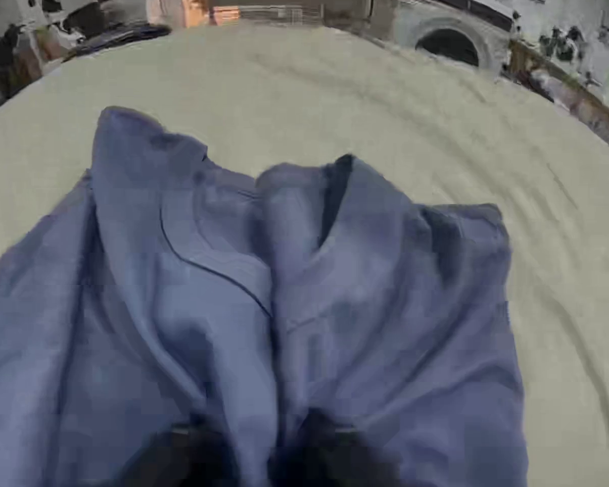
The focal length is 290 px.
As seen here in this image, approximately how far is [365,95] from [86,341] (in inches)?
14.17

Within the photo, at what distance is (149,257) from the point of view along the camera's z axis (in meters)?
0.14

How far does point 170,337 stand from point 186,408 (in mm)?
38

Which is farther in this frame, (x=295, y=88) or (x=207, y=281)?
(x=295, y=88)

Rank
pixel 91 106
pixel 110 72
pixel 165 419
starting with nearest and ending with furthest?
pixel 165 419 < pixel 91 106 < pixel 110 72

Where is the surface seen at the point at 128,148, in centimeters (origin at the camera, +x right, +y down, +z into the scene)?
(-11.7, -7.0, 16.7)

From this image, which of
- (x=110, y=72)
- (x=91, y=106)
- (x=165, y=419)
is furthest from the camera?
(x=110, y=72)

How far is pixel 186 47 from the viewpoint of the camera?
0.45 meters

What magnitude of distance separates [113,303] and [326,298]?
0.12 m

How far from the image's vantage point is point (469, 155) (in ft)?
0.88

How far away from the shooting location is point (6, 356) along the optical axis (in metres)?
0.10

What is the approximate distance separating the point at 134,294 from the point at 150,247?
29 millimetres

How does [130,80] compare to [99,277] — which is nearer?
[99,277]

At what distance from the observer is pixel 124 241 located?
0.459 feet

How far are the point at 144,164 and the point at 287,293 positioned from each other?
0.13m

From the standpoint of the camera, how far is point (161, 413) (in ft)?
0.37

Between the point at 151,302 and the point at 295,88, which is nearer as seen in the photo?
the point at 151,302

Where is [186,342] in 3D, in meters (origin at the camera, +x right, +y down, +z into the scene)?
(-0.057, 0.047, 0.125)

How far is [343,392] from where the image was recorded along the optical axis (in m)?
0.13

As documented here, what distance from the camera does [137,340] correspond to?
130 mm

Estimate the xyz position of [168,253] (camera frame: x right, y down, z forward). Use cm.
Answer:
(-7.4, 0.4, 14.5)

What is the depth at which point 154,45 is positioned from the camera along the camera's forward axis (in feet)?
1.59

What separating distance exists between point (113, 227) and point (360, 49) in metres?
0.60
